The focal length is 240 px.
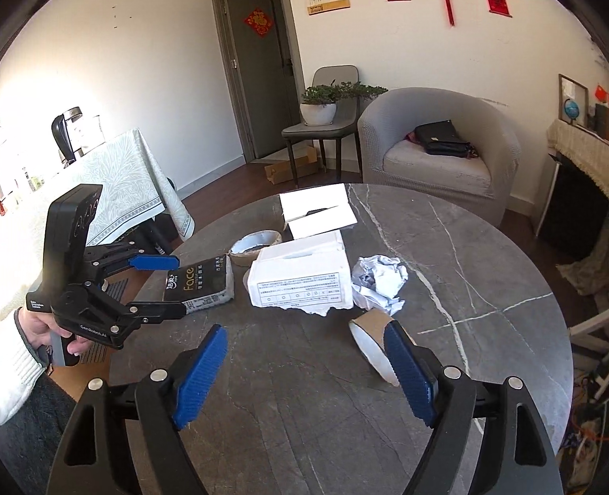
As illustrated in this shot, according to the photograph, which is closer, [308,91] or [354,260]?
[354,260]

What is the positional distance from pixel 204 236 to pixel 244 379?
0.228 m

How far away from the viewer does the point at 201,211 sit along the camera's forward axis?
1.653 metres

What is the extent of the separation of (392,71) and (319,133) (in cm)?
66.0

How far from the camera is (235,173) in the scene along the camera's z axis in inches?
87.66

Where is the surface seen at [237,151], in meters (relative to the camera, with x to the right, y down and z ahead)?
(-0.684, -0.986, 2.293)

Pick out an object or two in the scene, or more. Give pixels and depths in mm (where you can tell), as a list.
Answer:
- crumpled paper (379, 278): 176 mm
- box (301, 277): 169 mm
- cardboard ring (372, 340)

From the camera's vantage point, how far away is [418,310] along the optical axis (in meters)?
0.185

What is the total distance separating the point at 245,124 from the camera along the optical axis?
2.190 meters

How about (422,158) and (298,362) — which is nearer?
(298,362)

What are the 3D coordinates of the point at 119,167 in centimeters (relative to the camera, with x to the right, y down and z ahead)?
(-53.7, -23.9, 52.7)

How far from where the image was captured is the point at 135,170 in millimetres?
563

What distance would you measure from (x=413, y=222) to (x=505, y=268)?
5.15 inches

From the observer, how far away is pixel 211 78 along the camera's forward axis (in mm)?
1726

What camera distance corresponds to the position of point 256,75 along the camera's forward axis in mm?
2014

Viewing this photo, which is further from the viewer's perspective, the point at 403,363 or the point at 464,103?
the point at 464,103

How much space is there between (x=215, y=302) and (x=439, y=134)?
127.0cm

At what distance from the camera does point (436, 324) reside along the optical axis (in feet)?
0.560
